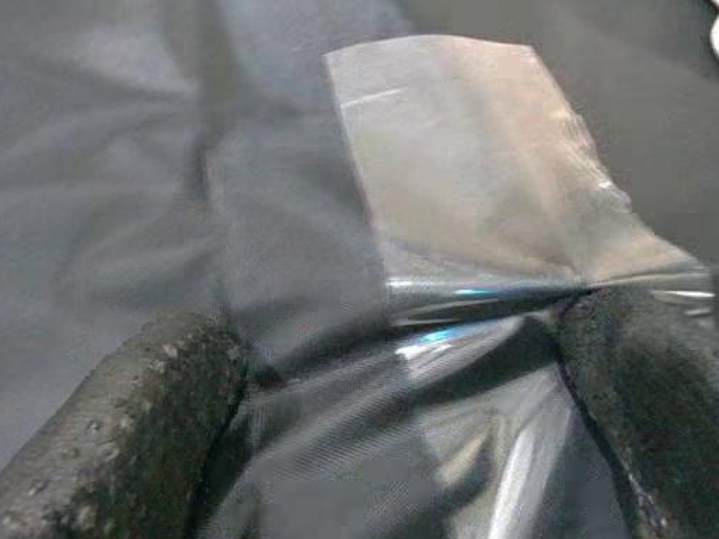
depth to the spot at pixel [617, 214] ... 12.1 cm
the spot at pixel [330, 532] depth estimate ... 8.6 cm
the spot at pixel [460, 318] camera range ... 10.4 cm
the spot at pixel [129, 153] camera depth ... 13.2 cm
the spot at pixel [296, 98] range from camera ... 14.6 cm
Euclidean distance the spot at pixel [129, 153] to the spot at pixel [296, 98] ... 4.3 cm
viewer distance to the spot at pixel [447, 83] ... 14.6 cm
